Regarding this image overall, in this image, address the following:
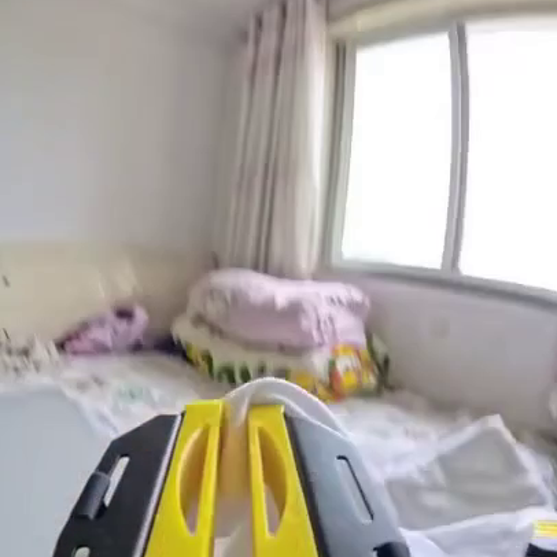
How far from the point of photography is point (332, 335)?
152.8 cm

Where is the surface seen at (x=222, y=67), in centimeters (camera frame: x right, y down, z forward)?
(-37.7, -164.5, 281.8)

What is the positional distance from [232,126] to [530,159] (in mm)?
1924

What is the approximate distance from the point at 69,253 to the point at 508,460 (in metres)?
2.282

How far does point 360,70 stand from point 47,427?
8.626ft

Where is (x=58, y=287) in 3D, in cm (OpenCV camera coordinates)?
(-124.5, -0.9, 199.9)

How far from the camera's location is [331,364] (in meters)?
1.474

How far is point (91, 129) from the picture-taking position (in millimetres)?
2158

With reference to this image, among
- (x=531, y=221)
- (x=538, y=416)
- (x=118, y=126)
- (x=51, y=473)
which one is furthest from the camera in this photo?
(x=118, y=126)

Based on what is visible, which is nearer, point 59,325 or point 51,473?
point 51,473

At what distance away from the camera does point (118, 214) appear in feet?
7.630

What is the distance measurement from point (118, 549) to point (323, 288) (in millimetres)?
1585

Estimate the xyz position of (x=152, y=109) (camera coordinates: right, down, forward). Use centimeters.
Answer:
(-78.9, -117.1, 244.4)

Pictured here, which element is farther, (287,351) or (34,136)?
(34,136)

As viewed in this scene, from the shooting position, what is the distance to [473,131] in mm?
1882

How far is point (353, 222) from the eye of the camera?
2367mm

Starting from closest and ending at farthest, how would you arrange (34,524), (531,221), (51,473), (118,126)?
(34,524) → (51,473) → (531,221) → (118,126)

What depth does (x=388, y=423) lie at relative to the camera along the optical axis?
4.310 ft

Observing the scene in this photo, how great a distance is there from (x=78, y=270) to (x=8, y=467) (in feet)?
5.272

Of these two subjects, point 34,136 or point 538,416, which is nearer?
point 538,416

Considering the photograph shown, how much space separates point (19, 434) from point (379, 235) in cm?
200.6

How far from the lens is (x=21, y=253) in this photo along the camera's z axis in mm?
1871

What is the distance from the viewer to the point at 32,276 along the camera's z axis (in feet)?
6.229
